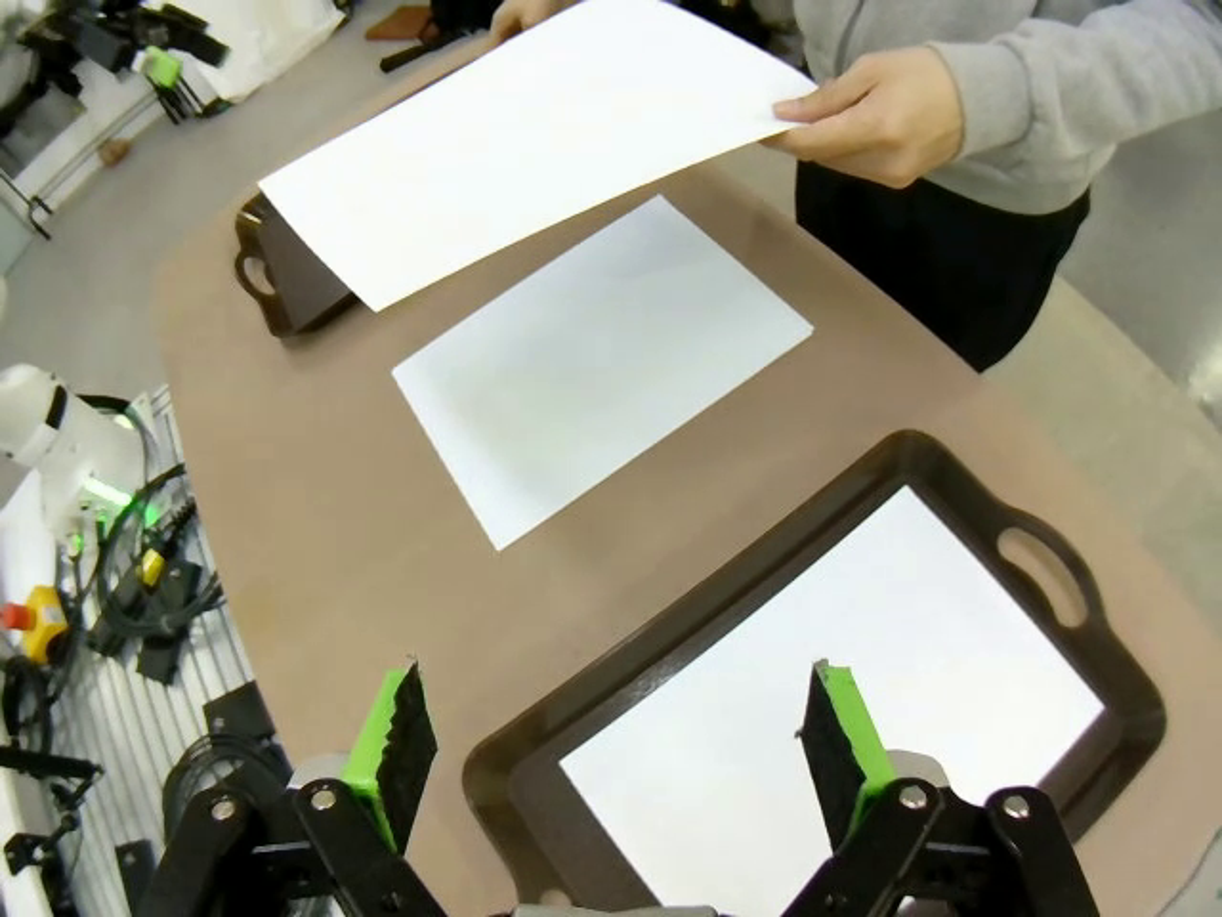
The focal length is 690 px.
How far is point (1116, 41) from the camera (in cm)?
29.8
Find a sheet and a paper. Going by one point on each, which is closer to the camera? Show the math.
Sheet: at (697, 784), depth ≈ 39.6 cm
Paper: at (642, 325), depth ≈ 55.4 cm
Compare the depths: 39.6 < 55.4
Closer to the camera: sheet
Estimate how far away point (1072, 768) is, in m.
0.34
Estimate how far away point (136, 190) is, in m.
2.66
